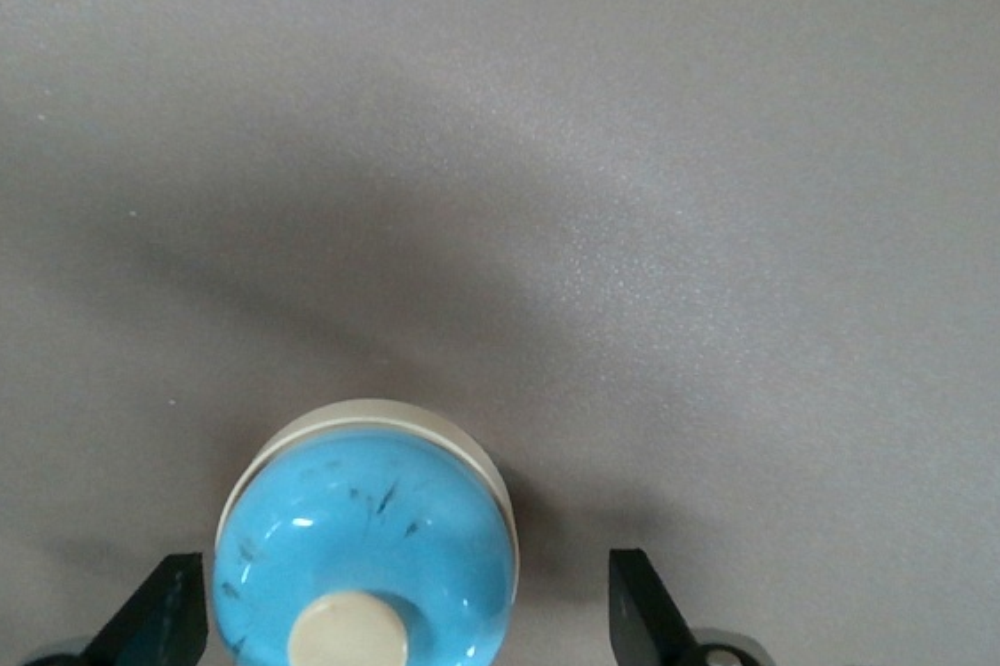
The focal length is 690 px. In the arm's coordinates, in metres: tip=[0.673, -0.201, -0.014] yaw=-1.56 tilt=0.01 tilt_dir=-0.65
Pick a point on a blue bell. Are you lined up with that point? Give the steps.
Blue bell: at (370, 586)
Going straight down, the gripper lands at: (406, 563)
Offset right in the picture ≈ -0.004 m
Offset up in the picture ≈ 0.019 m (measured parallel to the ground, though from here the point appears below the landing spot)
Picture right, in the arm's axes = (cos(yaw), sin(yaw)) = (cos(-1.56), sin(-1.56)) = (0.011, -1.000)
Picture up, in the arm's axes = (-sin(yaw), cos(yaw)) = (1.000, 0.011)
Move = offset right × picture right + offset up × picture up = -0.004 × (0.011, -1.000) + 0.019 × (1.000, 0.011) = (0.019, 0.004) m
New position = tip + move = (0.673, -0.201) + (0.019, 0.004) = (0.692, -0.197) m
Length of the move = √(0.019² + 0.004²) = 0.019 m
Lined up (within 0.02 m)? 0.019 < 0.02, so yes
